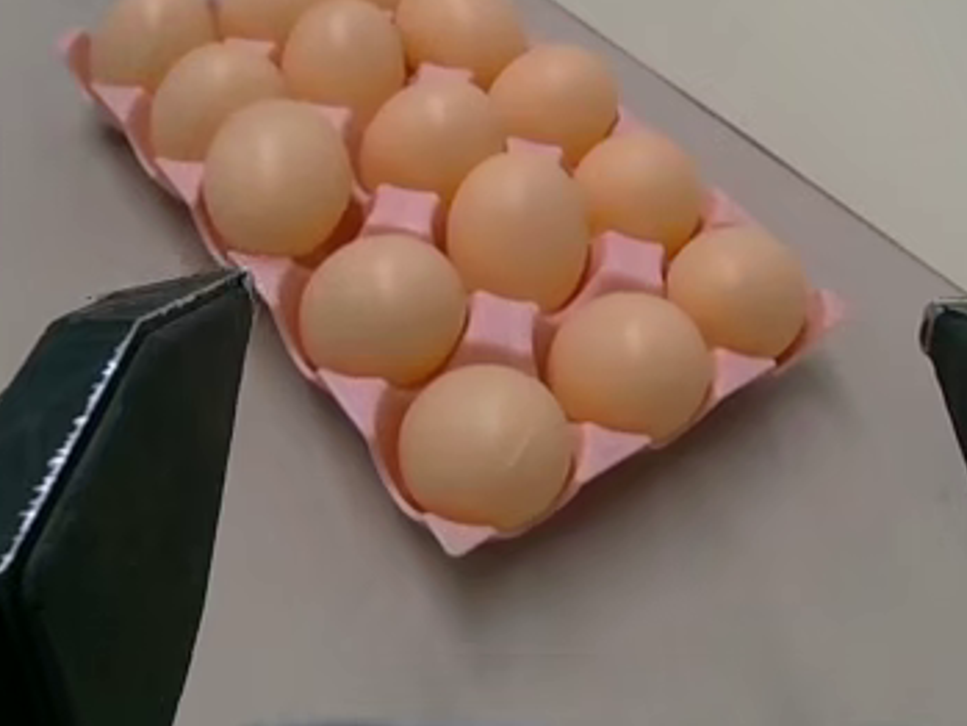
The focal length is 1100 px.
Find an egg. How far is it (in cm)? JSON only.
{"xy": [483, 436], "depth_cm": 23.7}
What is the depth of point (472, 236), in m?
0.29
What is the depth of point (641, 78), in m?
0.41
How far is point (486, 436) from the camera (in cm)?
23.7
